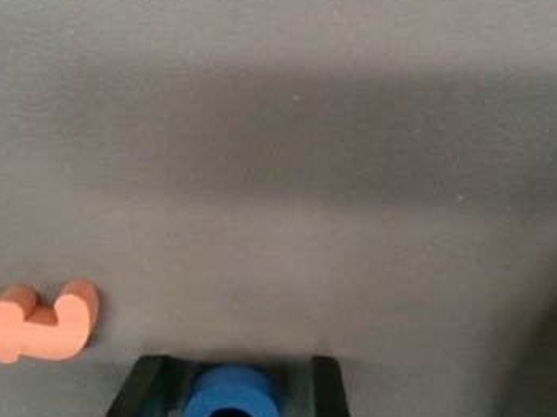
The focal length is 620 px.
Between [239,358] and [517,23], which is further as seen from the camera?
[239,358]

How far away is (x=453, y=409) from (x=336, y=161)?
73 mm

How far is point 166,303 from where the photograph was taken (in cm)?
15.1

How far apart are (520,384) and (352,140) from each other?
7.7cm

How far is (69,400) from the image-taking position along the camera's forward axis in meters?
0.16

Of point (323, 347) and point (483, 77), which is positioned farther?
point (323, 347)

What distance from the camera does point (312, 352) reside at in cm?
15.5

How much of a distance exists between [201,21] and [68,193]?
4.9 cm

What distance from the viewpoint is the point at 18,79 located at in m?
0.13

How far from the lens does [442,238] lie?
145mm

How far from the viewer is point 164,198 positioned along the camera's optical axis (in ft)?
0.47

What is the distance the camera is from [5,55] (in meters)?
0.13

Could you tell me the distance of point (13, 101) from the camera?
13.4 cm

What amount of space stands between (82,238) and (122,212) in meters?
0.01

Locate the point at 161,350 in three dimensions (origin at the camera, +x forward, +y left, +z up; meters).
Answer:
(0.155, 0.029, -0.035)

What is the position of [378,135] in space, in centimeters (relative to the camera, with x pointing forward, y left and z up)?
(13.7, -2.2, 1.6)

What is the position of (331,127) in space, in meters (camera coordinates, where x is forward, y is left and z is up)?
(0.136, -0.012, 0.018)

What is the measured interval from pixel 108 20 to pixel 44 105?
0.078 ft

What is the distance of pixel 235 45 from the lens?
0.13 m
